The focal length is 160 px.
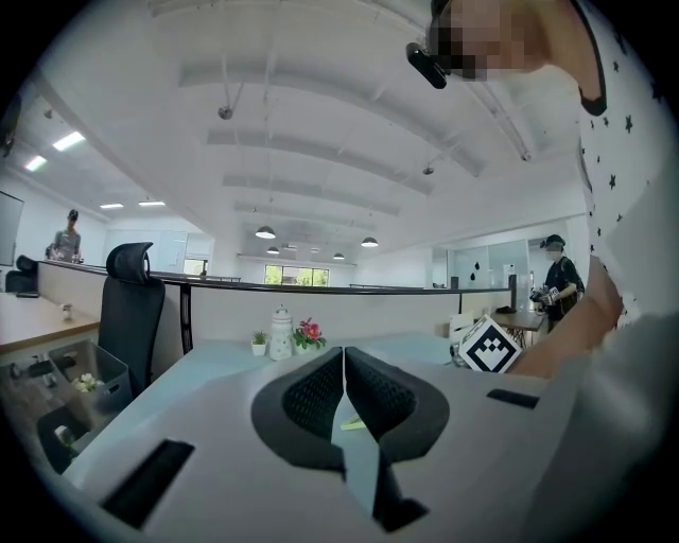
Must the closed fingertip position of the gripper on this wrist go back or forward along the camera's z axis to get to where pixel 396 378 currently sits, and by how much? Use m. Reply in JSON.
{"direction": "back", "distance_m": 0.045}

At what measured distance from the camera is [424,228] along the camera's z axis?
447.8 centimetres

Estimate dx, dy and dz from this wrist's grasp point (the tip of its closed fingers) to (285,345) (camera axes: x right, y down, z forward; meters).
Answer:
(-0.197, 0.211, 0.398)

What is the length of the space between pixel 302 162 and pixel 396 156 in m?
2.033

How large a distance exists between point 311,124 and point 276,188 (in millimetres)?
2019

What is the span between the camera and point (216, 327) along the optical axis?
1.887 feet

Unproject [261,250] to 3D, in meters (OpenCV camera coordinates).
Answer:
(-3.133, -0.736, 5.949)

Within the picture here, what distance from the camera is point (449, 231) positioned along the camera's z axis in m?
3.747

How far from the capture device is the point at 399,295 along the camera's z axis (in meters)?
0.912

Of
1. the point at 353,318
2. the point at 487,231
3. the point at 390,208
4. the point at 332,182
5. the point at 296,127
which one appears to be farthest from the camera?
the point at 390,208

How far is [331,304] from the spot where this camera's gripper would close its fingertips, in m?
0.668

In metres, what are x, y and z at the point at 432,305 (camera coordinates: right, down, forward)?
(0.642, 0.257, 1.011)

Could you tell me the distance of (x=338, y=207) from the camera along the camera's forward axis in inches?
191.28

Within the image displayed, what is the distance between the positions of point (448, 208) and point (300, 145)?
3944 millimetres

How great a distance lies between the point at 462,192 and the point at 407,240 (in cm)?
224.2

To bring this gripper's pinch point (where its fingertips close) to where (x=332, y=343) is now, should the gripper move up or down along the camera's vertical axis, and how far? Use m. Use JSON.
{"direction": "down", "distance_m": 0.291}

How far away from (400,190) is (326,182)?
2048 mm

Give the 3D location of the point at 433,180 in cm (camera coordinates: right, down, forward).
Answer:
(241.1, -230.1, 349.1)

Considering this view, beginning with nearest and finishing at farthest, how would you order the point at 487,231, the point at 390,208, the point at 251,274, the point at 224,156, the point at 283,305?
the point at 283,305 < the point at 224,156 < the point at 487,231 < the point at 390,208 < the point at 251,274

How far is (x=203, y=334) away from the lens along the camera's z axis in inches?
21.58

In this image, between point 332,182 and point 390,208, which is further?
point 390,208

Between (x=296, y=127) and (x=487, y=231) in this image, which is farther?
(x=487, y=231)

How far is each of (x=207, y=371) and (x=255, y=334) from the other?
217 millimetres

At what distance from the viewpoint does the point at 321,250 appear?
6.784 metres

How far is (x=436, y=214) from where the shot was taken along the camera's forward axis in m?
4.063

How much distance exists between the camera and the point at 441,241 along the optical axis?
3961mm

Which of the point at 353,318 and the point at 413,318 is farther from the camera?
the point at 413,318
